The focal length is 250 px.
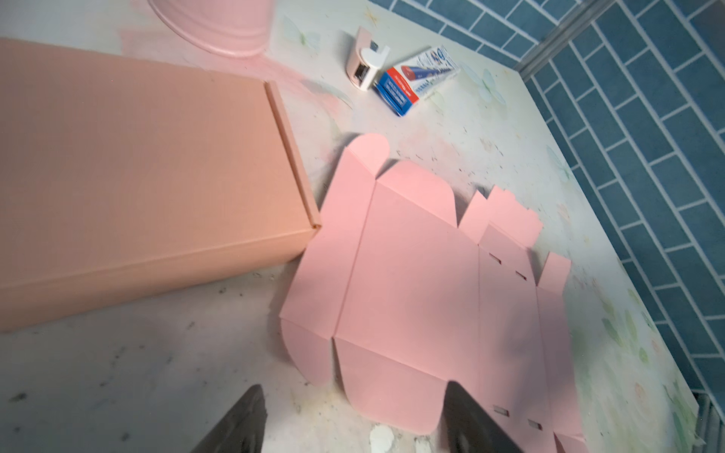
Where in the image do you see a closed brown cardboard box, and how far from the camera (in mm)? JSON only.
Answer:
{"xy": [137, 176], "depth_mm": 114}

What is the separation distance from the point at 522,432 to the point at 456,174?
10.22 inches

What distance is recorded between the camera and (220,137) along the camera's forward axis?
0.459 ft

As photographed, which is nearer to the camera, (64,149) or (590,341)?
(64,149)

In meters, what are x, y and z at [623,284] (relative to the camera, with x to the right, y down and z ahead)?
(0.506, 0.063, 0.474)

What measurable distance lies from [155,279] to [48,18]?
0.581 ft

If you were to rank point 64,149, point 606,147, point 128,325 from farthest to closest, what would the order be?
point 606,147, point 128,325, point 64,149

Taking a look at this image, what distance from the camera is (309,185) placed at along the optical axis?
6.16 inches

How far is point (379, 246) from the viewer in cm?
22.1

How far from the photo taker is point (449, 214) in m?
0.271

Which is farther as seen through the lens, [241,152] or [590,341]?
[590,341]

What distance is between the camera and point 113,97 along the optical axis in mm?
120

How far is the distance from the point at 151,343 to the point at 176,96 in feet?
0.394

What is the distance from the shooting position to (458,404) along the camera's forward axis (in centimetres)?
7.9

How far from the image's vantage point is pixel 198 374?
0.133m

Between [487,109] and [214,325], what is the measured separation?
50.9cm

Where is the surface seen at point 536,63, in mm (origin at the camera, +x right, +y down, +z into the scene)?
(454, -426, 628)

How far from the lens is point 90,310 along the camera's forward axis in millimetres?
120
